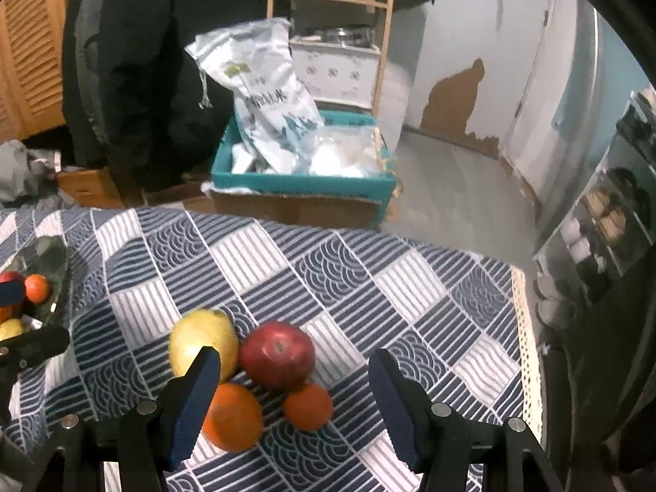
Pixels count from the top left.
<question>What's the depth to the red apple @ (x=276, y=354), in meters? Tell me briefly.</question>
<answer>About 0.243m.</answer>
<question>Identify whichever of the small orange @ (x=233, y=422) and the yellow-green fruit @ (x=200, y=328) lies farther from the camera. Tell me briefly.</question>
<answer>Looks like the yellow-green fruit.</answer>
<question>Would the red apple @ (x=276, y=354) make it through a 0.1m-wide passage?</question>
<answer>Yes</answer>
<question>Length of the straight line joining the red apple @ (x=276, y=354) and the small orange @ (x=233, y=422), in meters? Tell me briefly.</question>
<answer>Somewhere around 0.071m.</answer>
